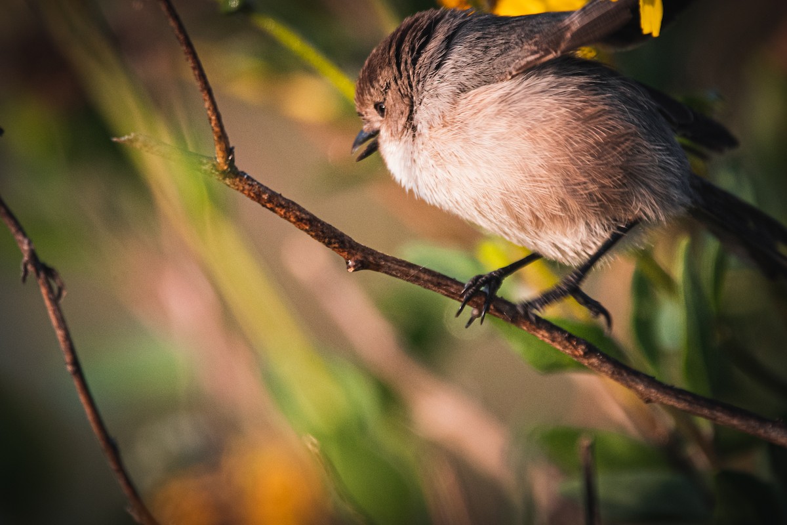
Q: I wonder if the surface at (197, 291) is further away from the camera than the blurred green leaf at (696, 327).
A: Yes
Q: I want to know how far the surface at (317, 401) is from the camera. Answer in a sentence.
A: Relative to the camera, the surface at (317, 401) sits at a depth of 7.4 in.
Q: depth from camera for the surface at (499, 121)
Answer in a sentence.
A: The camera is separated from the surface at (499, 121) by 6.5 in.
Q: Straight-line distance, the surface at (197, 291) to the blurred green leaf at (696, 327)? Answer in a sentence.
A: The distance of the surface at (197, 291) from the blurred green leaf at (696, 327) is about 4.6 in.
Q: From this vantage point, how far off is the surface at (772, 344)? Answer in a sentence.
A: The estimated depth of the surface at (772, 344) from the camera is 7.7 in.
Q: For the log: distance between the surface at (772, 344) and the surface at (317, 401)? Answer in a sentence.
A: Measured in 3D, the distance from the surface at (772, 344) to the surface at (317, 401) is 3.7 in.
